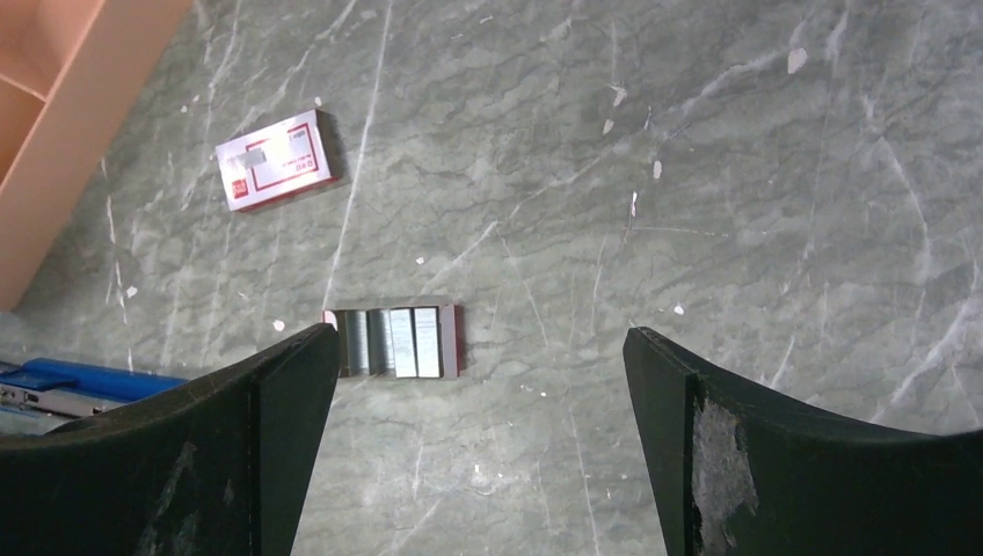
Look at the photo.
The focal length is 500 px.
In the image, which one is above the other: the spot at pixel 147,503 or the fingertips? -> the fingertips
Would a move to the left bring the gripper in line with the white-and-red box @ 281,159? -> yep
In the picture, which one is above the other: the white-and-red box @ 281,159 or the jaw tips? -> the white-and-red box @ 281,159
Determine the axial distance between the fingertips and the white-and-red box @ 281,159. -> about 146 mm
